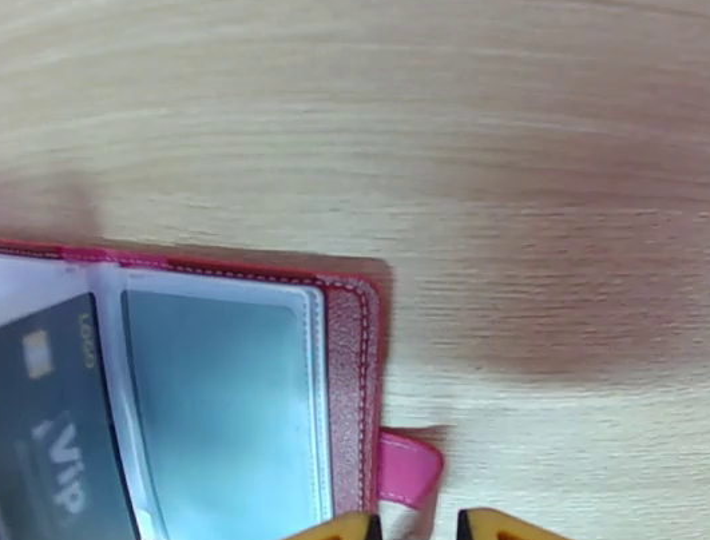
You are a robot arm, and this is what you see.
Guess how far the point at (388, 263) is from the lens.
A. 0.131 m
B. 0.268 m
A. 0.131 m
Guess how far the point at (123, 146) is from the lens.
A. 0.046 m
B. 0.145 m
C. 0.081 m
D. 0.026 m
B. 0.145 m
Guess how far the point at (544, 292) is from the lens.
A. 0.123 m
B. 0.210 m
A. 0.123 m
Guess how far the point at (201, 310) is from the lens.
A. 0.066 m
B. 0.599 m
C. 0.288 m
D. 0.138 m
D. 0.138 m
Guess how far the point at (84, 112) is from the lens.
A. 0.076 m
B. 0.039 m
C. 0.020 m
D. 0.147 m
D. 0.147 m
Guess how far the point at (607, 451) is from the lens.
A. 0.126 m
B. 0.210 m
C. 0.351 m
A. 0.126 m
